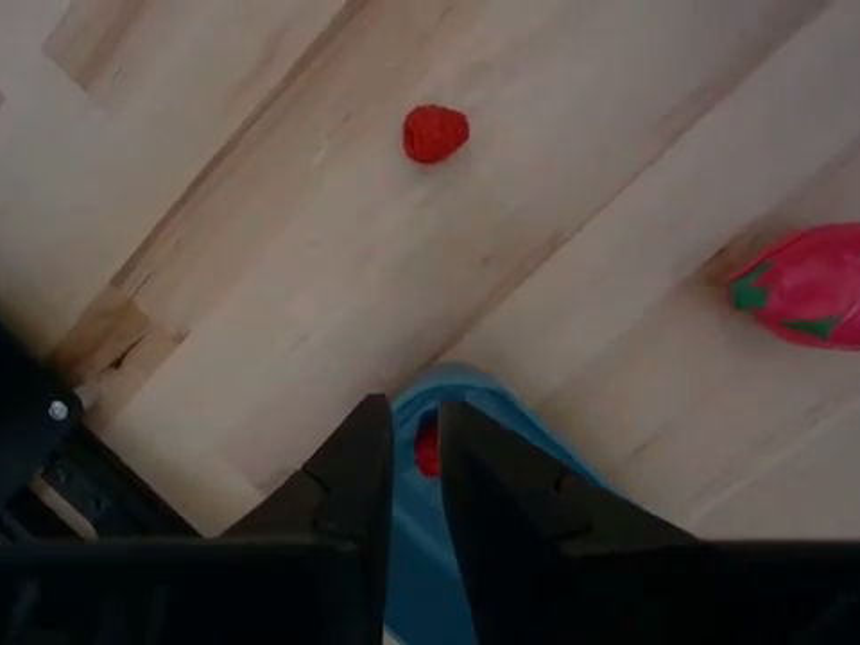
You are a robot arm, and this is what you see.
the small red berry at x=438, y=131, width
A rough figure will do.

roughly 3 cm

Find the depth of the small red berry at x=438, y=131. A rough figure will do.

The camera is 23 cm from the small red berry at x=438, y=131.

